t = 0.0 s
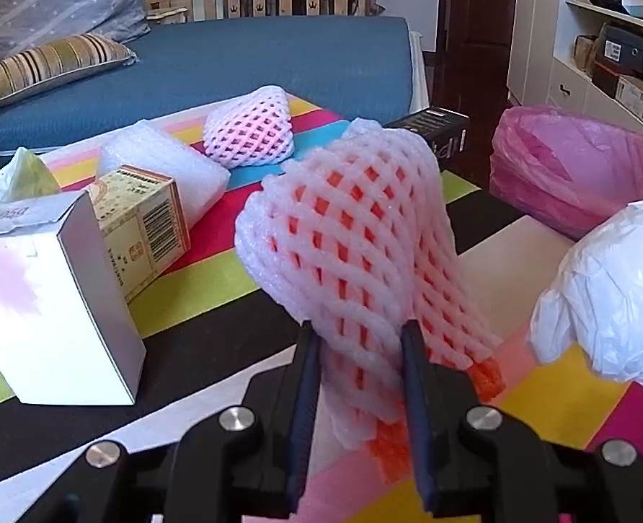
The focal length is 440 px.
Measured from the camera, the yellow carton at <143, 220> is 23 cm away.
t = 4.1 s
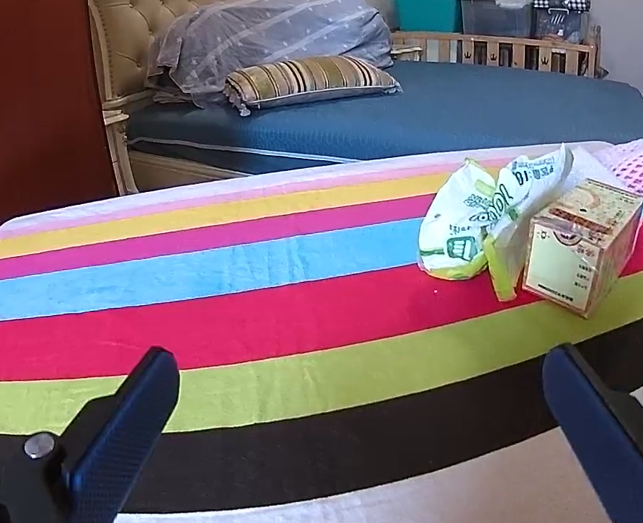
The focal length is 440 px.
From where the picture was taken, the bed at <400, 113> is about 120 cm away.
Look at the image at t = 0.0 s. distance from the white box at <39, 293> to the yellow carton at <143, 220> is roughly 10 cm
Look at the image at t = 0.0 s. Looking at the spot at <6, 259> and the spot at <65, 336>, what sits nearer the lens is the spot at <6, 259>.
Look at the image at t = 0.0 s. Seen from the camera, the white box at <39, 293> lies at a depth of 14 cm.
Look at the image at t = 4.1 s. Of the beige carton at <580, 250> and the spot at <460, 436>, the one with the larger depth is the beige carton at <580, 250>.
